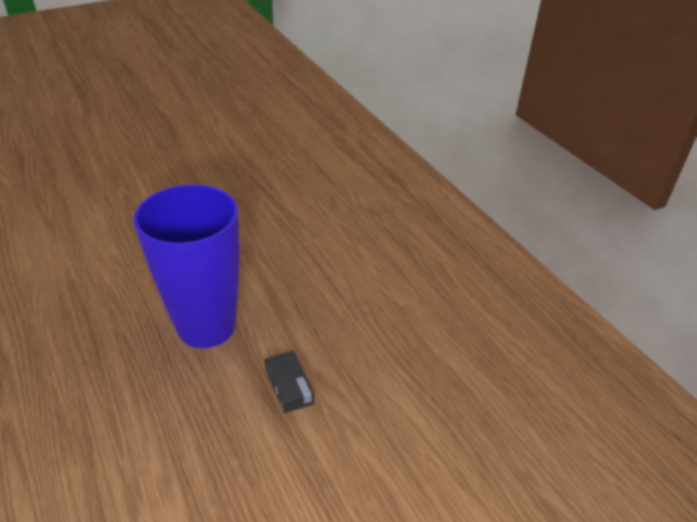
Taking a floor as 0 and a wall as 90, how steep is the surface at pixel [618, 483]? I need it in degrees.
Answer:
~0°
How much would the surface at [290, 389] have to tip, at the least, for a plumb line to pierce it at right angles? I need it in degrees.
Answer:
~0°
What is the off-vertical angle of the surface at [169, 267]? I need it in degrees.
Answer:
~4°
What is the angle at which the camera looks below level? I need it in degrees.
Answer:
~40°
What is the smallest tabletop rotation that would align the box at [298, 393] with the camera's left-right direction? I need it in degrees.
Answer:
~67°
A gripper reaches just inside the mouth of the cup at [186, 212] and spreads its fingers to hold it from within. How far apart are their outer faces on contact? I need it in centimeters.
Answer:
~9.3 centimeters
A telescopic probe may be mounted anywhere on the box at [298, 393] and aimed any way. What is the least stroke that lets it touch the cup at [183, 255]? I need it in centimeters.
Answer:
~5.9 centimeters
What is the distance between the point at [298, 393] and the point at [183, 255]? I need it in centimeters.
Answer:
~17.5 centimeters
